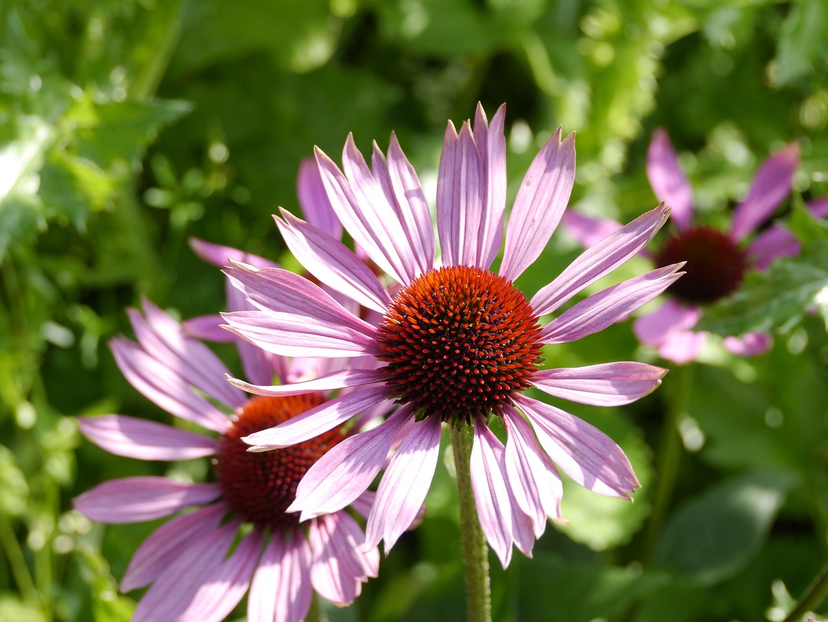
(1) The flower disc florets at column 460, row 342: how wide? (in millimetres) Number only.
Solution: 31
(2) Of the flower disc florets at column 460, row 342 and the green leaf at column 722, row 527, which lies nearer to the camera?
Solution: flower disc florets
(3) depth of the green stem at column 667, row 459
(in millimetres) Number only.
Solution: 378
